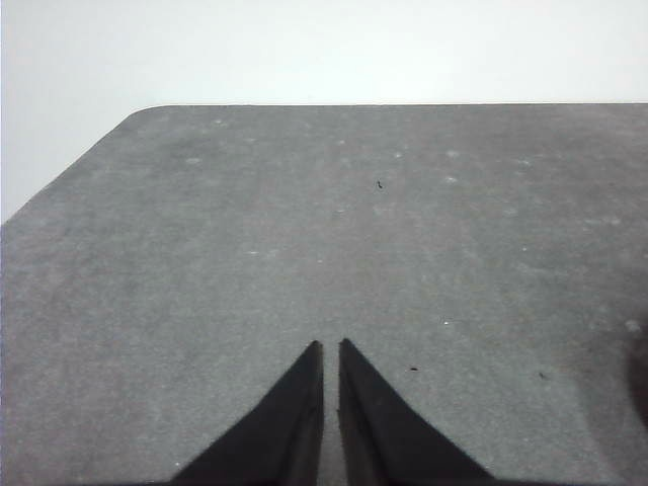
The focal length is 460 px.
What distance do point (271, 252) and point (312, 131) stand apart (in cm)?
29.0

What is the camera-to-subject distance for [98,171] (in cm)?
50.9

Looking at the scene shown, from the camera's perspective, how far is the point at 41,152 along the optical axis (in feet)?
2.437

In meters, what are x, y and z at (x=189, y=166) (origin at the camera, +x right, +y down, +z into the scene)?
(-0.160, -0.087, 0.520)

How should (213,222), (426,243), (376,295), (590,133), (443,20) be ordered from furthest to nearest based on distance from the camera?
(443,20), (590,133), (213,222), (426,243), (376,295)

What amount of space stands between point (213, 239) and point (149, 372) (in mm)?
145

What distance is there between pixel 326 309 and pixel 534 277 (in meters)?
0.157

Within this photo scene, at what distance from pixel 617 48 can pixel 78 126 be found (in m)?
0.817

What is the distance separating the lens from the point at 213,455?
0.074 m

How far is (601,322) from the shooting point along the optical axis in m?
0.302

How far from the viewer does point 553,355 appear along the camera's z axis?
0.278m

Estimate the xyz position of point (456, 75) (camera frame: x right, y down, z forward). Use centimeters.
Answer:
(18.5, -25.0, 68.7)

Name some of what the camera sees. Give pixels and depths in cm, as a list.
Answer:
- table [303,222]: 41.5 cm

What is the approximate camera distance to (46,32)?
2.104 ft

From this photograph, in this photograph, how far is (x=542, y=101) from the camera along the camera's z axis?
2.349 ft

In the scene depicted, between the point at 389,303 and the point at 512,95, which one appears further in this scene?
the point at 512,95

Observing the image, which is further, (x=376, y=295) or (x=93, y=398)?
(x=376, y=295)

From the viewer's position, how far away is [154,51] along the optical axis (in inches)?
26.01
